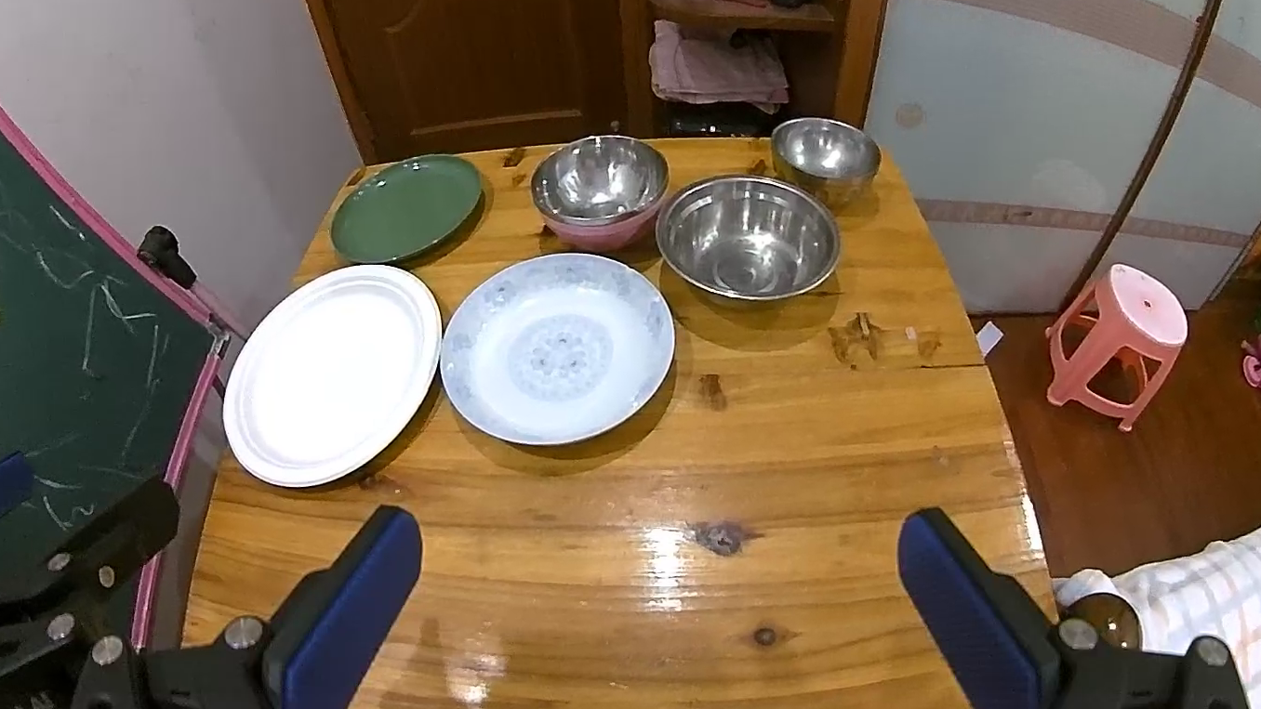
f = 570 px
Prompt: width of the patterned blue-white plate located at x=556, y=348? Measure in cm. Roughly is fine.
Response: ~18 centimetres.

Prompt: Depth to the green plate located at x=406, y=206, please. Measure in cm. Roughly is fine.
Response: ~57 centimetres.

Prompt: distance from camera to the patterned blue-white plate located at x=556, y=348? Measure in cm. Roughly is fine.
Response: ~44 centimetres.

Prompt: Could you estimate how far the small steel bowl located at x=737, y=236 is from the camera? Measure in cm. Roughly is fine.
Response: ~50 centimetres.

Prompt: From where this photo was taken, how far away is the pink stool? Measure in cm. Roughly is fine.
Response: ~91 centimetres.

